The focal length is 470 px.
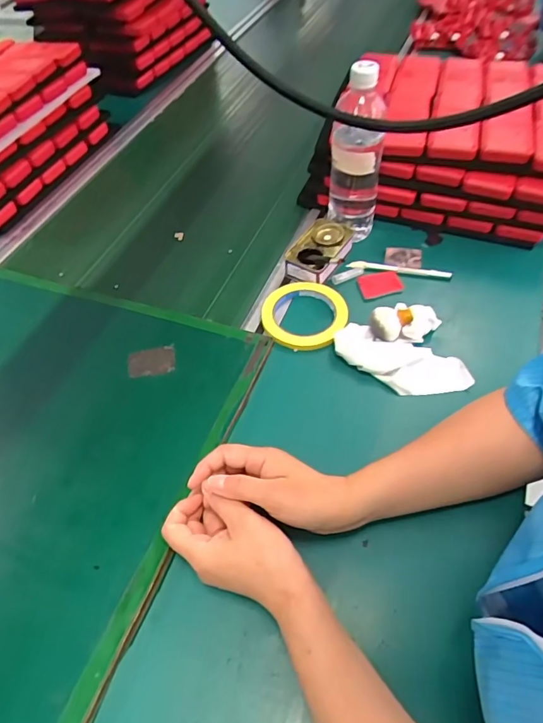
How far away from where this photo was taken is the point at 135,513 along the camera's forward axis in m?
0.450

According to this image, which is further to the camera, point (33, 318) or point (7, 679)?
point (33, 318)

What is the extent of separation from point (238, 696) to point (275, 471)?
0.582ft

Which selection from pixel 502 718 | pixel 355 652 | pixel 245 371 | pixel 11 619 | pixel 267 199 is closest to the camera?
pixel 502 718

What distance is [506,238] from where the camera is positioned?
674 mm

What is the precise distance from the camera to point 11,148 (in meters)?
0.859

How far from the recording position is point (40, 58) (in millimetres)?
978

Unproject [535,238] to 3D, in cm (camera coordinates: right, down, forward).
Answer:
(37.0, -17.3, 66.6)

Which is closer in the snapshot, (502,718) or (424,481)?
(502,718)

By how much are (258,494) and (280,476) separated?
0.023 m

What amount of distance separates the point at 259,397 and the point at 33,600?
297mm

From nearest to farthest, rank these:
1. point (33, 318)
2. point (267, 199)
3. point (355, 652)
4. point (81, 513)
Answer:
point (355, 652) < point (81, 513) < point (33, 318) < point (267, 199)

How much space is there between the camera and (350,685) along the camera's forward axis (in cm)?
33.4

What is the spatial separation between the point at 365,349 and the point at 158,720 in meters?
0.398

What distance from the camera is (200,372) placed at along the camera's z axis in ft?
1.818

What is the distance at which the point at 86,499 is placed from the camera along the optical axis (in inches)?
18.15

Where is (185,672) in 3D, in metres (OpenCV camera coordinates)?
(-0.070, 0.252, 0.384)

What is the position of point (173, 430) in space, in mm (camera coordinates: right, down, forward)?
(-102, 72, 493)

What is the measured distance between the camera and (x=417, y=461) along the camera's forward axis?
1.407 ft

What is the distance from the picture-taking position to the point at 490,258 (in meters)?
0.658

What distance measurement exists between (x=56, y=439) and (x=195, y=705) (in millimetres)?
290

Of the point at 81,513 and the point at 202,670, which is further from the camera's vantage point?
the point at 81,513

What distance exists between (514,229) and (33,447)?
673mm
